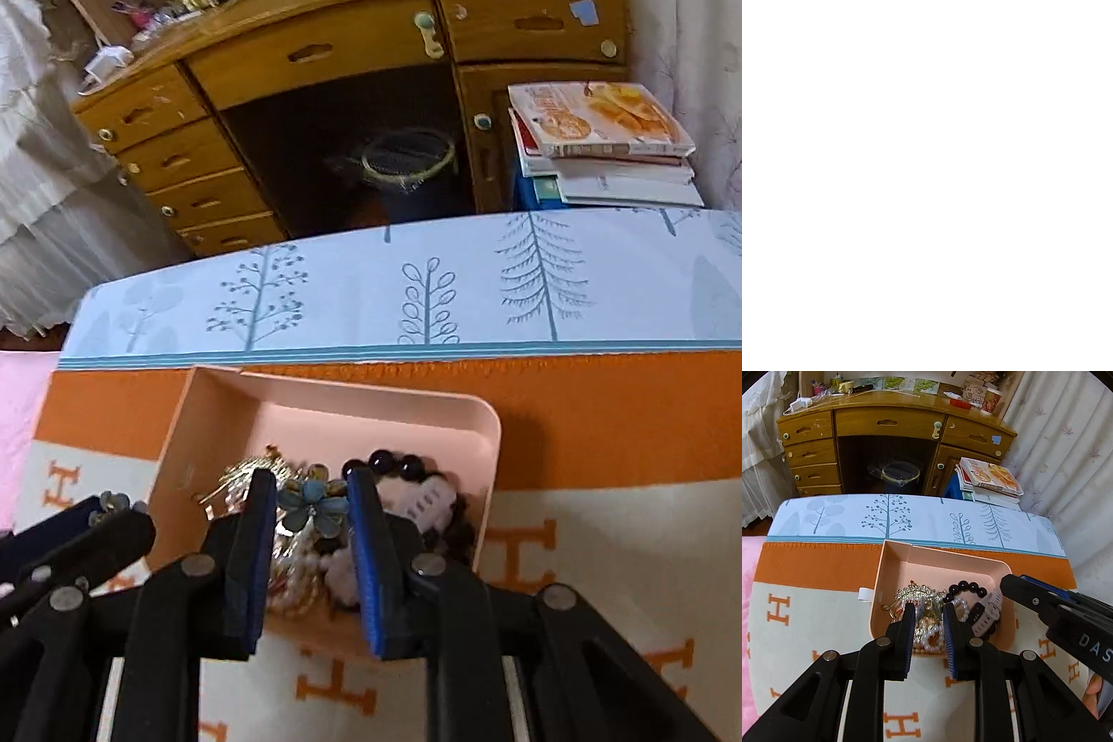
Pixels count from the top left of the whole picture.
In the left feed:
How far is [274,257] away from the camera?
13.51 inches

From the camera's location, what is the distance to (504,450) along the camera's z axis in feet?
0.749

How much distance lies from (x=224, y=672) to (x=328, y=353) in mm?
215

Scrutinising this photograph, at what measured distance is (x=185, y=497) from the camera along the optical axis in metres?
0.235

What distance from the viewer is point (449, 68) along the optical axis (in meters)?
0.661

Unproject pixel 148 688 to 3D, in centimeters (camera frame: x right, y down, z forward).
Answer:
(-2.9, 4.5, 4.3)

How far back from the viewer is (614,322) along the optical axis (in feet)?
0.799

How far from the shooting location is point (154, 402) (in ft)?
1.003

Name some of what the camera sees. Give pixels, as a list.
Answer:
- pink tray [487,446]
- black bead bracelet [394,466]
- blue flower brooch [310,505]

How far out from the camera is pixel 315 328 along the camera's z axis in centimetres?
30.0

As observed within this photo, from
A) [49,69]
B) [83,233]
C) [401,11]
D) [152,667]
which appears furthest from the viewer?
[83,233]

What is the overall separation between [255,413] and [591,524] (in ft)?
0.702

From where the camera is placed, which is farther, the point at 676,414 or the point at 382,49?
the point at 382,49

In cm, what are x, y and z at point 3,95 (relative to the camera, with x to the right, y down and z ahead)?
(-89.5, -71.3, 63.4)

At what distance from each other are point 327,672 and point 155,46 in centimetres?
114.2

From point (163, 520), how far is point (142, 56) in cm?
100.6

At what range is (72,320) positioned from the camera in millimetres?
1357

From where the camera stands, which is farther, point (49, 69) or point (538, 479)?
point (49, 69)
